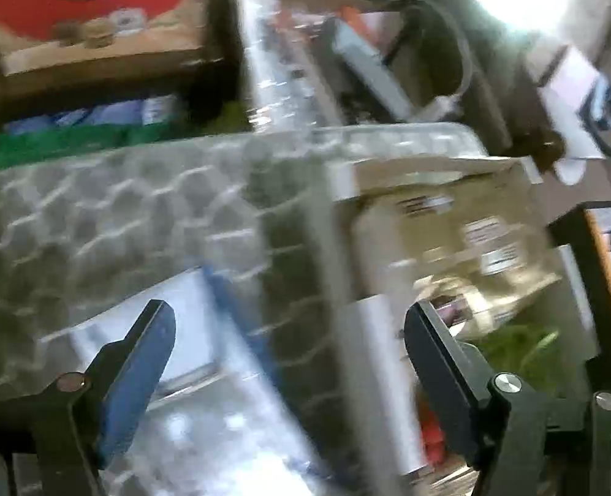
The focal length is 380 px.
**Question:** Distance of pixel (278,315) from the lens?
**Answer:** Around 230 millimeters.

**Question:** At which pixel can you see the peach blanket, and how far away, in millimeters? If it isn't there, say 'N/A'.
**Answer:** N/A

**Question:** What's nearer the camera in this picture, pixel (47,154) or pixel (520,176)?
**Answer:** Pixel (520,176) is in front.

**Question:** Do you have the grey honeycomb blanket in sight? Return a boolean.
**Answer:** true

